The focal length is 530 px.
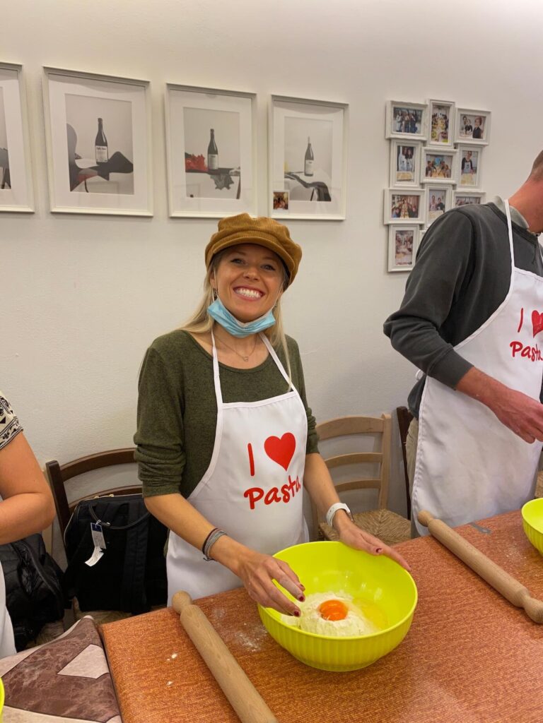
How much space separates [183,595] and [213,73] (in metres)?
1.82

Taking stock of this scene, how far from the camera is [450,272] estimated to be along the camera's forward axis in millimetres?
1479

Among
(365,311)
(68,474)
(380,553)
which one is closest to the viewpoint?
(380,553)

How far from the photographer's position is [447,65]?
2406mm

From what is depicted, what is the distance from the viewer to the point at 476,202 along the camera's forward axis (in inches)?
103

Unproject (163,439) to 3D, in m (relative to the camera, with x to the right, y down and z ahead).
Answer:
(-0.24, 0.17, 1.17)

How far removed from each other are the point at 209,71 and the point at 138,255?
0.74 meters

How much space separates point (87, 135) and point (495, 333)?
4.94 feet

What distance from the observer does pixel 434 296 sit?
150 cm

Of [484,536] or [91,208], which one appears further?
[91,208]

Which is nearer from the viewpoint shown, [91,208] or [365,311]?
[91,208]

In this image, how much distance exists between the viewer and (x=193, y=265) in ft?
6.92

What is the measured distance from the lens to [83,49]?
1811 millimetres

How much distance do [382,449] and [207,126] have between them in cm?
159

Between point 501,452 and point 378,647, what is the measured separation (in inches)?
37.2

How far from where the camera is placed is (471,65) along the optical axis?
2.45 m

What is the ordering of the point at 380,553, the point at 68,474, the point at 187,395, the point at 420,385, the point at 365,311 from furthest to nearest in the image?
1. the point at 365,311
2. the point at 68,474
3. the point at 420,385
4. the point at 187,395
5. the point at 380,553

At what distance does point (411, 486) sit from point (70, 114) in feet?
5.52

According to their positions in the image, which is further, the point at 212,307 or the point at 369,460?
the point at 369,460

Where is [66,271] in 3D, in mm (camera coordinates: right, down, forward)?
(-737, -325, 1924)

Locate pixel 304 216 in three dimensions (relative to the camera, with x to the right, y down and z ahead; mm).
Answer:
(137, -607, 2232)

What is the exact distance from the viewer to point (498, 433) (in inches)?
60.7

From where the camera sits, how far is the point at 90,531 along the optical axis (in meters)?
1.88
